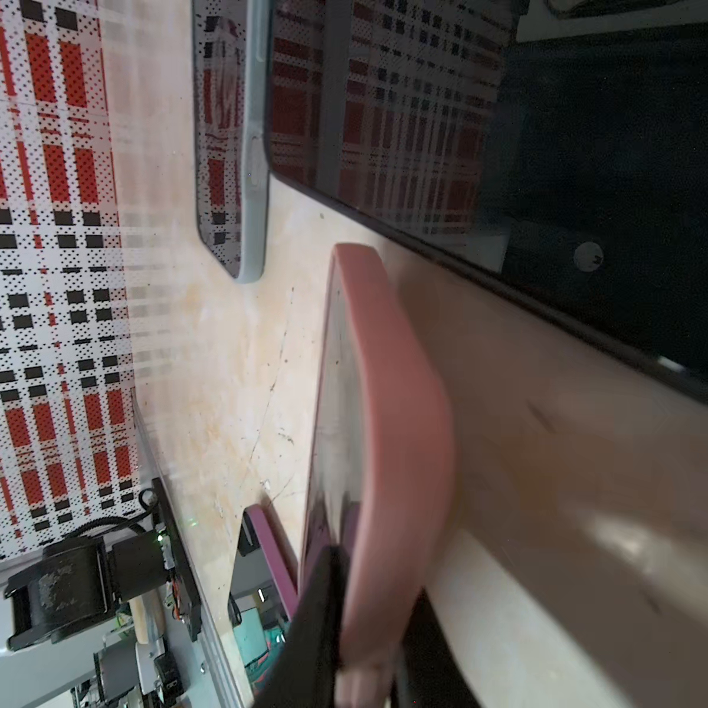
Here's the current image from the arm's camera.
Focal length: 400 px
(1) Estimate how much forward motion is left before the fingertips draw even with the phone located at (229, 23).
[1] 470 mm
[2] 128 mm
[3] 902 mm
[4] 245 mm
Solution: [2] 128 mm
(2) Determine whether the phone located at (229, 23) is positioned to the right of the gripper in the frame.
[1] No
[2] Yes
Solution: [1] No
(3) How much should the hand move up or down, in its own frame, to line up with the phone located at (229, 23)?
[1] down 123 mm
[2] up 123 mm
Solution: [2] up 123 mm
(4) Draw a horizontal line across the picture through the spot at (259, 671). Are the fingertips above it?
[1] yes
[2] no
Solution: [1] yes
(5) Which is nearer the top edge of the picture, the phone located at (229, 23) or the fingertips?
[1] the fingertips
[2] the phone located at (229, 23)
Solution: [2] the phone located at (229, 23)
